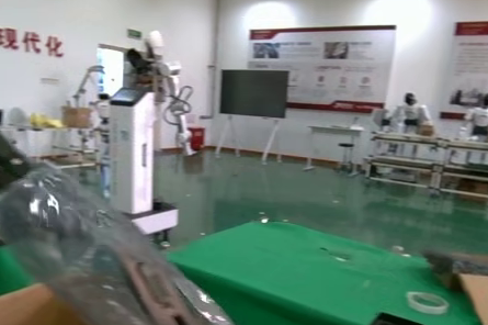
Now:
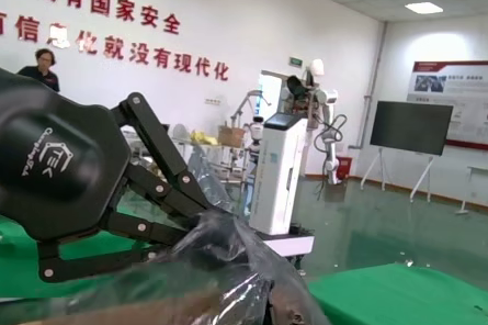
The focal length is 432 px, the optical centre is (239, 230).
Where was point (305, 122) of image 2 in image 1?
[151, 96]
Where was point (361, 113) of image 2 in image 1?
[207, 83]
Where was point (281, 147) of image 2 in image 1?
[130, 124]
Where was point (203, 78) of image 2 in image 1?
[34, 55]
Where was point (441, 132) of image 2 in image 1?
[281, 96]
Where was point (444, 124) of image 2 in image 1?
[283, 88]
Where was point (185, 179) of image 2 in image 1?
[16, 161]
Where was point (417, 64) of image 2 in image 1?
[252, 32]
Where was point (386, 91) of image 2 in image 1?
[228, 60]
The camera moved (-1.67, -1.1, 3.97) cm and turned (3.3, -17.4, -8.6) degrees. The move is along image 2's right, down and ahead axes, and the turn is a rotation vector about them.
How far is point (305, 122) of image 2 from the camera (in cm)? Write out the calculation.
In image 1: (151, 96)
Lens distortion: small
Corrected for the turn = (151, 96) rotated by (-3.3, 17.4, 8.6) degrees = (302, 122)
Shift in x = 302 - 305 = -3 px, too small to triangulate
Estimated depth ~ 316.1 cm
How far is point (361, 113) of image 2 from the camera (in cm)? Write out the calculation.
In image 1: (207, 83)
Lens distortion: small
Corrected for the turn = (207, 83) rotated by (-3.3, 17.4, 8.6) degrees = (360, 113)
Shift in x = 360 - 361 = -1 px, too small to triangulate
Estimated depth ~ 789.7 cm
